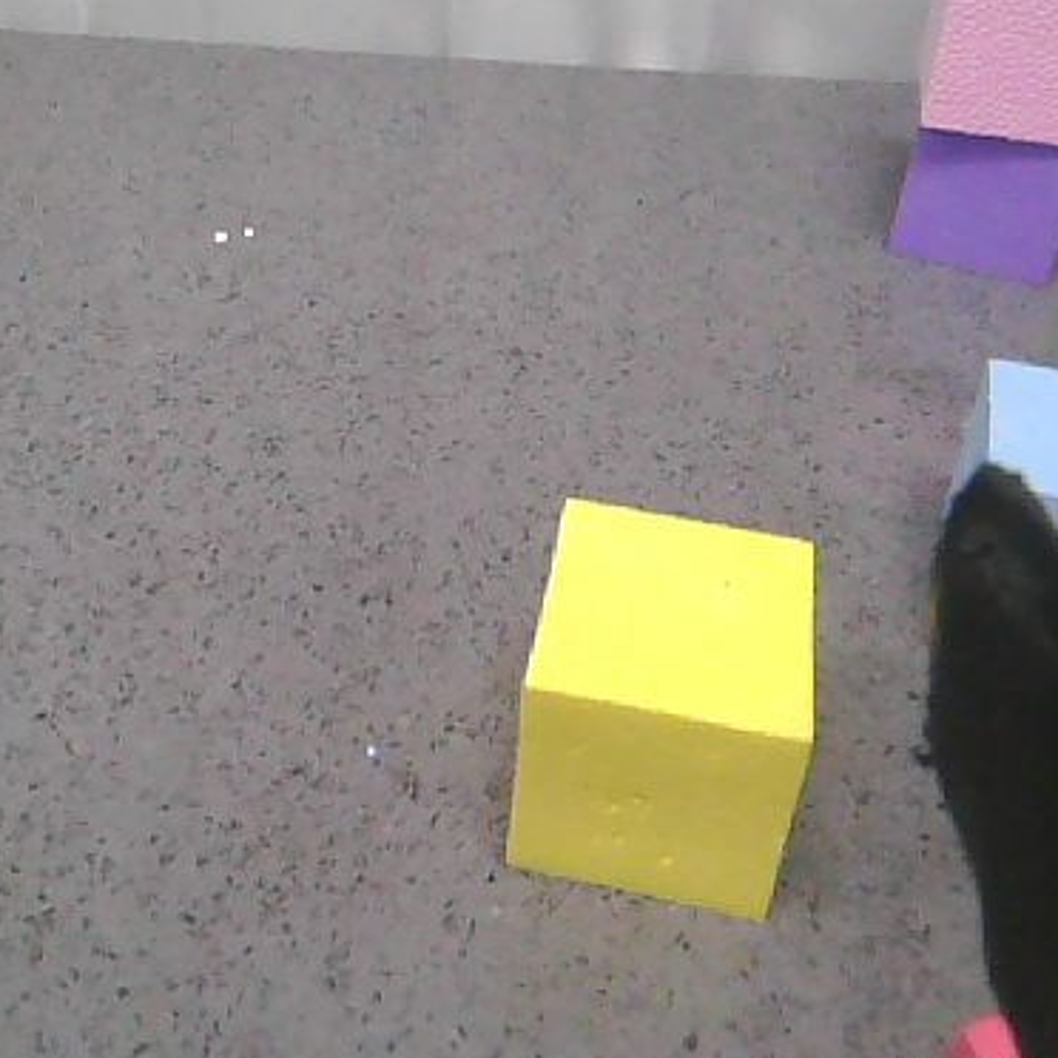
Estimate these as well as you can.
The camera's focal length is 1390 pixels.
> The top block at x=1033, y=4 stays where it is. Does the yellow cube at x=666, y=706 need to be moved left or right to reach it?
right
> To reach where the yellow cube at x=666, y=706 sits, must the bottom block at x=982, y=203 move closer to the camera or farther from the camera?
closer
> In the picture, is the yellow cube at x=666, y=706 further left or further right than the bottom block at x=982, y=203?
left
